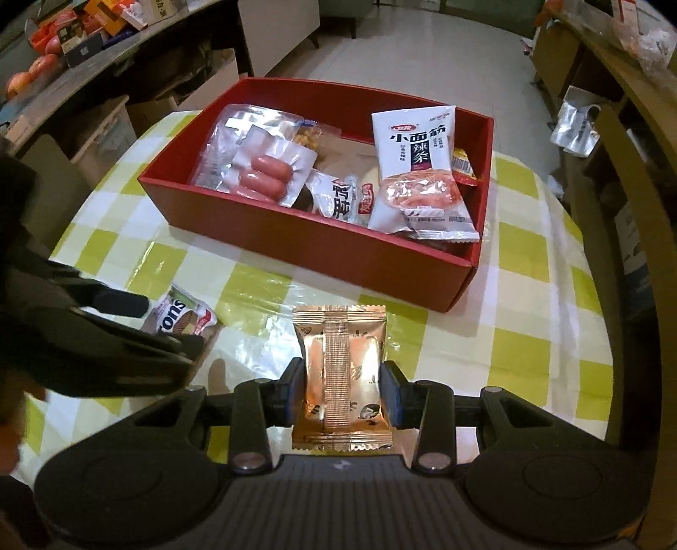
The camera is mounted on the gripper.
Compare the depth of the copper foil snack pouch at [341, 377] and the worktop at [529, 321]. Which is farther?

The worktop.

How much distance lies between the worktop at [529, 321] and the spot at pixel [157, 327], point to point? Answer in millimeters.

298 mm.

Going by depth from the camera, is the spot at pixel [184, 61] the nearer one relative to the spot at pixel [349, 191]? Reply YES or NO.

NO.

